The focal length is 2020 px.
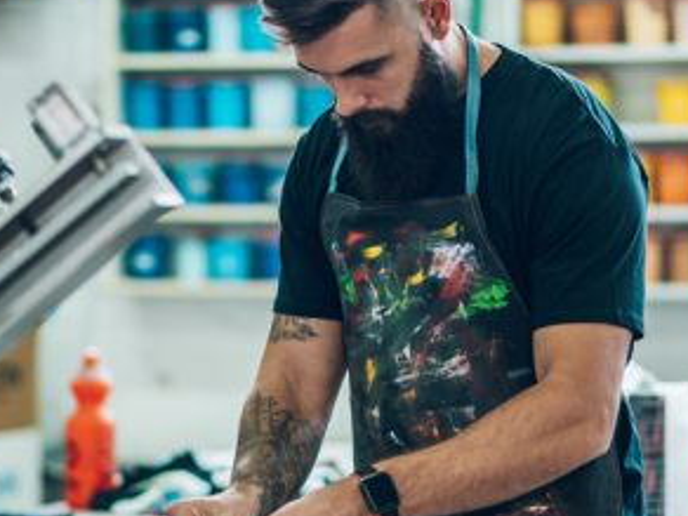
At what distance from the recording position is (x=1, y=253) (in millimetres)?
1693

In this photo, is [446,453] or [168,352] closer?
[446,453]

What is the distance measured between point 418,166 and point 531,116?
0.15 meters

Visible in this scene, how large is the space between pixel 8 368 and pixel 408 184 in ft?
10.6

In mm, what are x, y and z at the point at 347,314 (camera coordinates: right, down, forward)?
(4, 69, 2461)

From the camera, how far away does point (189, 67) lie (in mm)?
5569

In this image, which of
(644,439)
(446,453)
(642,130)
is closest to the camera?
(446,453)

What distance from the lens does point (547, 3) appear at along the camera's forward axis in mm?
5320

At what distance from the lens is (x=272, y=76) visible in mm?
5626

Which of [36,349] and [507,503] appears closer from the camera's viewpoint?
[507,503]

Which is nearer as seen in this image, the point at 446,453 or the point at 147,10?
the point at 446,453

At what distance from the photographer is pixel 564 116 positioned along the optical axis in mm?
2291

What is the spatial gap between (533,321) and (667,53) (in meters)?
3.07

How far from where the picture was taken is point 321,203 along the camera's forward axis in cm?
250

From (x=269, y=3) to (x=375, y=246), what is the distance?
1.16ft

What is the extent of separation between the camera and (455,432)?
234cm

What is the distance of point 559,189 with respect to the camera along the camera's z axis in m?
2.25

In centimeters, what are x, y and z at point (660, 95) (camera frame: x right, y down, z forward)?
(82, -42, 530)

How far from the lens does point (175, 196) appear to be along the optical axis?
5.62 feet

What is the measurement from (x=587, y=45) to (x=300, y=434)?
9.81 feet

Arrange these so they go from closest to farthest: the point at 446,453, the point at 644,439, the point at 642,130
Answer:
the point at 446,453 < the point at 644,439 < the point at 642,130

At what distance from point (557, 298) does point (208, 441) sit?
3.72 metres

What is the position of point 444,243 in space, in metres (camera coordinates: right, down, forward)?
(0.12, -0.02, 2.35)
